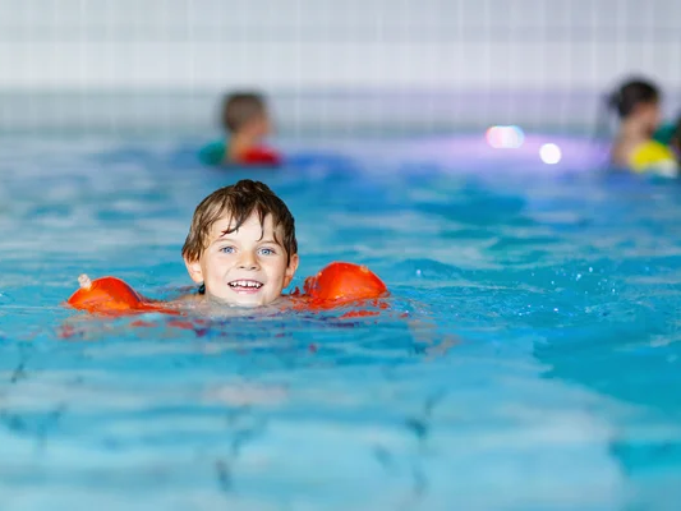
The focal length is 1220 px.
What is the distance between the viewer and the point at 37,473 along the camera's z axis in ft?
7.70

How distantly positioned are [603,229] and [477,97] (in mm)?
5378

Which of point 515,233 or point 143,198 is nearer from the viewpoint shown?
point 515,233

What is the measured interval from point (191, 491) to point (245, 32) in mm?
9070

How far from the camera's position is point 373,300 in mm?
3652

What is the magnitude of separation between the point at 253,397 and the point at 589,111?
8248 mm

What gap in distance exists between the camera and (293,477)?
2335 millimetres

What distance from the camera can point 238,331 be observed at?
3.39 meters

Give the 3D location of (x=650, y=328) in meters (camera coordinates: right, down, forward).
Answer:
(0.91, 0.21, 3.56)

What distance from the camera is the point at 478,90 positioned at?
1094cm

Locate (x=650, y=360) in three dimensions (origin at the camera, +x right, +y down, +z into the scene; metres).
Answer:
(0.81, 0.28, 3.18)

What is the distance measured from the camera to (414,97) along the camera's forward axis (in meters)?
10.9

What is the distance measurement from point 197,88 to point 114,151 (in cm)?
214

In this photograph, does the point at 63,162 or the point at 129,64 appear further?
the point at 129,64

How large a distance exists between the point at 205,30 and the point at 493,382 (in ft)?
27.8

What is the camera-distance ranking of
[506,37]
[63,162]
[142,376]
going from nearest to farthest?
[142,376] → [63,162] → [506,37]

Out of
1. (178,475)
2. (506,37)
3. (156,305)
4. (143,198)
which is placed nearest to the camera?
(178,475)

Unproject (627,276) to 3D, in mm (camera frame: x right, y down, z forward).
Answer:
(1052, 77, 4458)

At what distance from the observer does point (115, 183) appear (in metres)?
7.35

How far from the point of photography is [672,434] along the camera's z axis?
2.57 m

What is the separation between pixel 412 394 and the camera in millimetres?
2815

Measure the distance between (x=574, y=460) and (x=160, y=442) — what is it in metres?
0.83

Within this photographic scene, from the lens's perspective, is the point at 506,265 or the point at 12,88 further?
the point at 12,88
